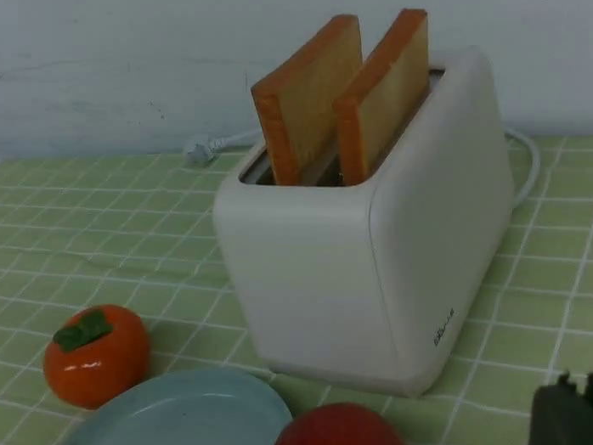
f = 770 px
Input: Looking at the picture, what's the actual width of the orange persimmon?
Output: 83 mm
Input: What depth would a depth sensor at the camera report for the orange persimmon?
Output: 577 mm
